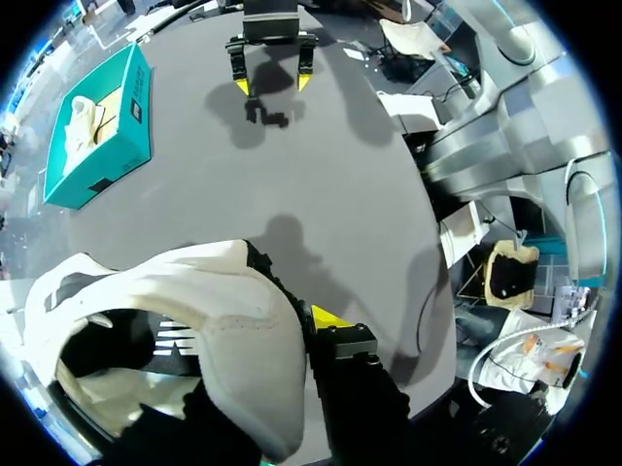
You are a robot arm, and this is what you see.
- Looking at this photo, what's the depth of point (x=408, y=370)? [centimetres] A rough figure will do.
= 43
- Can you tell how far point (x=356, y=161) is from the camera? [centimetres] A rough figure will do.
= 44
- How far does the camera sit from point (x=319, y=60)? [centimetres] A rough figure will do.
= 44
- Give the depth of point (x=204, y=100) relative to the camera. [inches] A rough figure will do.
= 15
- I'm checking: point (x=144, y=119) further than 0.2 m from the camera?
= Yes.
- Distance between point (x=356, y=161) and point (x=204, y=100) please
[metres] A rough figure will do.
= 0.39
